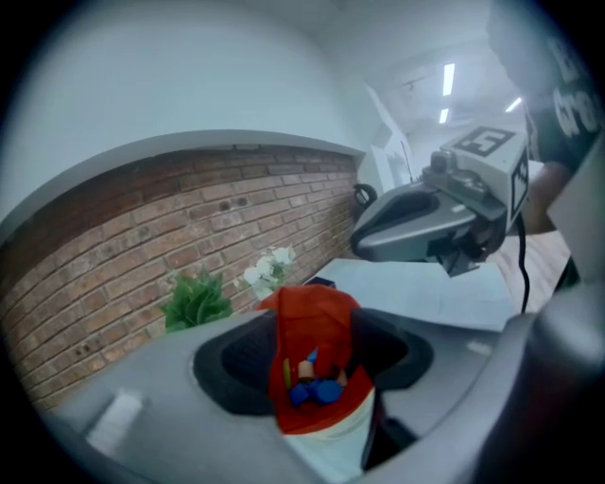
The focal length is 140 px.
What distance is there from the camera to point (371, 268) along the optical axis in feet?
2.09

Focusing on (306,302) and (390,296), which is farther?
(390,296)

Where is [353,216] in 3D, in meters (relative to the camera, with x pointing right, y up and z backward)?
(0.364, 0.189, -1.115)

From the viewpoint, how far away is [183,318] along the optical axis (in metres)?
0.16

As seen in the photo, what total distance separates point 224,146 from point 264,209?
1.004ft

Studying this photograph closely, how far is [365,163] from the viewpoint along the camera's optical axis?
1139mm

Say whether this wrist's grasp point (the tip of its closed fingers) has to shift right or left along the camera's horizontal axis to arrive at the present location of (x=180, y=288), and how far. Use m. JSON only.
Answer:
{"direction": "left", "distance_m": 0.211}

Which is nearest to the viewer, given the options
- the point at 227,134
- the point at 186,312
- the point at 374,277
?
the point at 186,312

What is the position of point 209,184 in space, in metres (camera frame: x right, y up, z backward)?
(-0.357, 0.202, -0.438)

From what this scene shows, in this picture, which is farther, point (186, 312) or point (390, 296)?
point (390, 296)

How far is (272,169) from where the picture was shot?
2.050 feet

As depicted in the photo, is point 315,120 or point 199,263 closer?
point 199,263

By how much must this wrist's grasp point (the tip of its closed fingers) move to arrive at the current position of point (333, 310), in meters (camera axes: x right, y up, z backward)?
(0.030, -0.053, -0.091)

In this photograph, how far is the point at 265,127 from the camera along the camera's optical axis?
1.470 ft

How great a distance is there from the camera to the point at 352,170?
1162 millimetres

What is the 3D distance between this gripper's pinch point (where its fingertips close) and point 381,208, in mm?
103

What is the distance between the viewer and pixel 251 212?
0.56m

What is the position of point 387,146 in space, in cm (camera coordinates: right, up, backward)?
(109.8, 129.9, -162.5)

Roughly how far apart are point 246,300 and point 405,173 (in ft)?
10.13

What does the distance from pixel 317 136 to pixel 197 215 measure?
66.7cm

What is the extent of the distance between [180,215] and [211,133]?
28.4 centimetres

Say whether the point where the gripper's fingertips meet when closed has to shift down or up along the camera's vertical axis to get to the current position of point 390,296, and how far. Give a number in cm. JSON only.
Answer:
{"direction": "down", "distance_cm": 13.8}

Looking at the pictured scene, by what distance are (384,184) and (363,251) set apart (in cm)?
132.8

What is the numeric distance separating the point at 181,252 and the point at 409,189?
584 millimetres

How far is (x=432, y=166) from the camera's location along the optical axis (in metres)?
0.11

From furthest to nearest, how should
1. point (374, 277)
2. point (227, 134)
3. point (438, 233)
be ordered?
point (374, 277) → point (227, 134) → point (438, 233)

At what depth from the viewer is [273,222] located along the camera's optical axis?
0.63 meters
